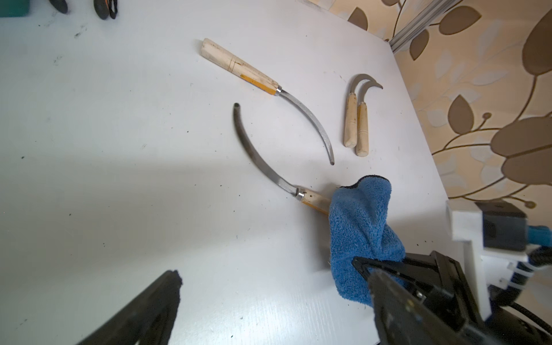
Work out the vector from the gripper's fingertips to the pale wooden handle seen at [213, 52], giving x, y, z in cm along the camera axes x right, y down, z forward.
(-9.3, -21.8, 19.3)
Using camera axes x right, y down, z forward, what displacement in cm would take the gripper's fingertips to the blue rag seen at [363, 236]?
(10.6, 2.3, 13.8)
